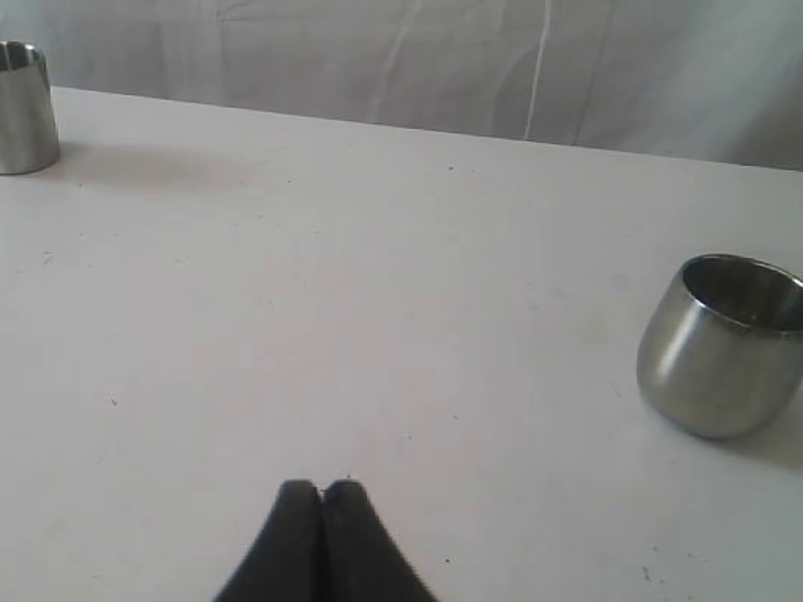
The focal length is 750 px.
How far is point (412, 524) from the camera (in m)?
0.336
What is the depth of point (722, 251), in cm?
57.2
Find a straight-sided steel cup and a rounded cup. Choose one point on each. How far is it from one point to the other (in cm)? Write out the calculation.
Straight-sided steel cup: at (3, 108), depth ≈ 56.7 cm
Rounded cup: at (720, 346), depth ≈ 35.7 cm
Gap across the image ≈ 45.5 cm
Depth gap = 56.7 - 35.7 = 21.0 cm
Distance = √(gap across the image² + depth gap²) = √(45.5² + 21.0²) = 50.1 cm
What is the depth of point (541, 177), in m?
0.667
